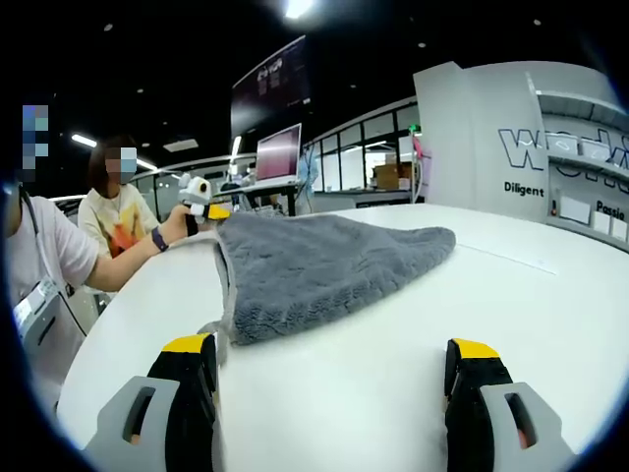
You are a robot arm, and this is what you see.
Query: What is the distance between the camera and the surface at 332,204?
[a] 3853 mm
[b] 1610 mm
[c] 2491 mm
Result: c
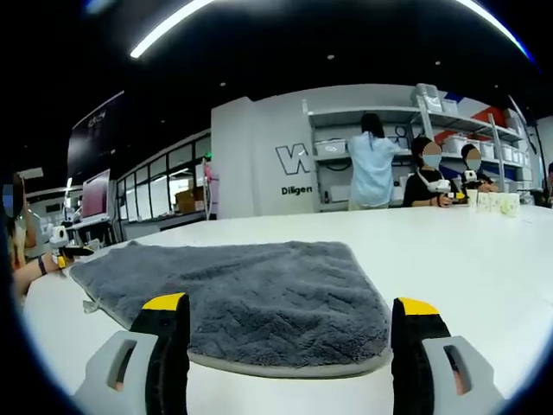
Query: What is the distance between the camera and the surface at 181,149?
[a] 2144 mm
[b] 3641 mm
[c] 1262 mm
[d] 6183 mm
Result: b
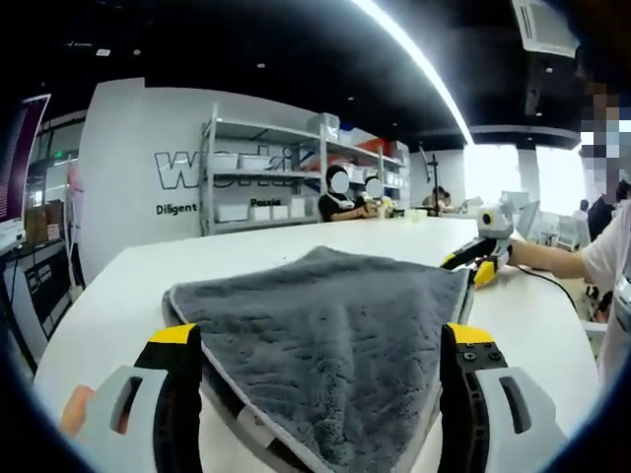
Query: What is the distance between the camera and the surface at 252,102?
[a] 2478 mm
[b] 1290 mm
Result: a
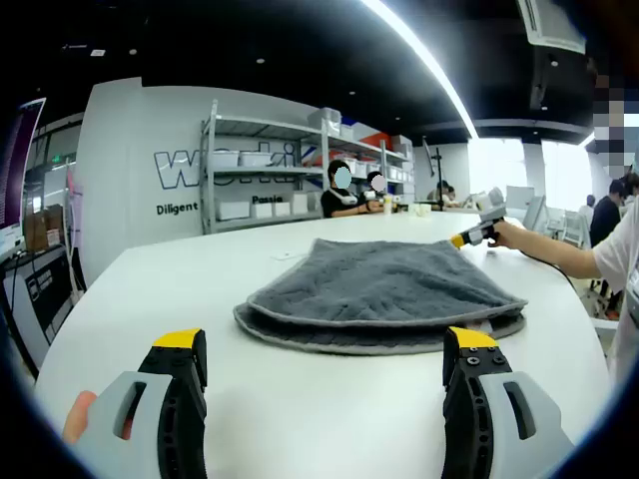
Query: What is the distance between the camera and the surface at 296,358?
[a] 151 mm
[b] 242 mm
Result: a
